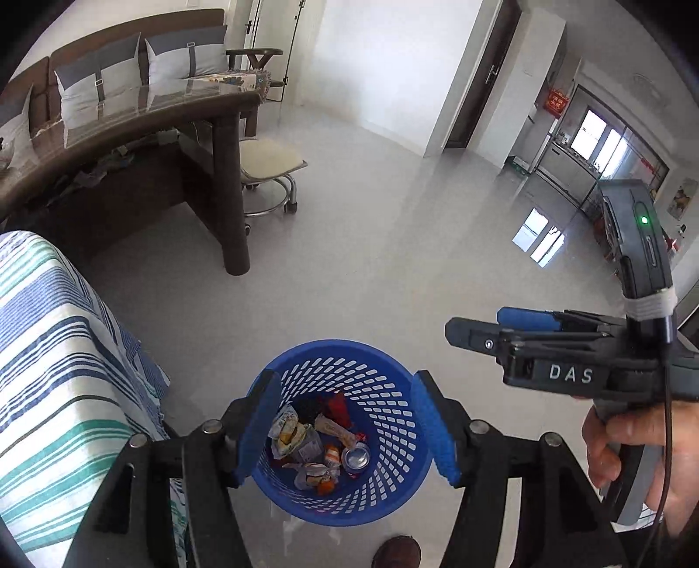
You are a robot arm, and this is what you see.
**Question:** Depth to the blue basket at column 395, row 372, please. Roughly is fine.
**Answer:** I'd estimate 0.37m.

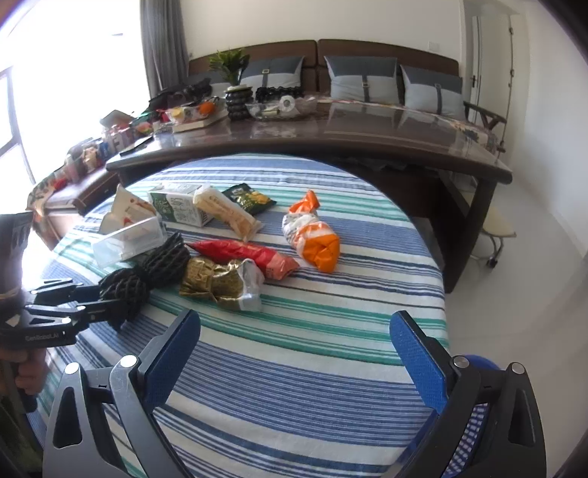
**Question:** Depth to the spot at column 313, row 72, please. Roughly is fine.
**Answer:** I'd estimate 1.62m.

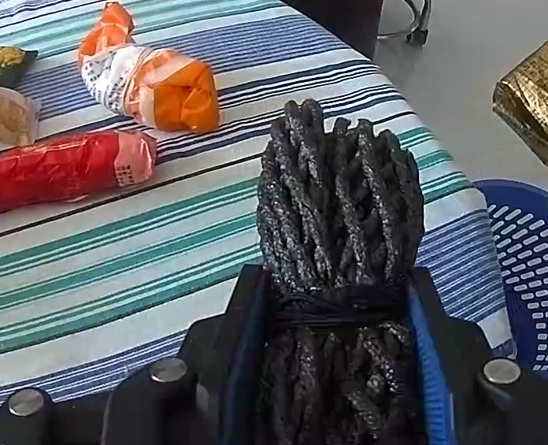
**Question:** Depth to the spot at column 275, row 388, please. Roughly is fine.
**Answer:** I'd estimate 0.10m.

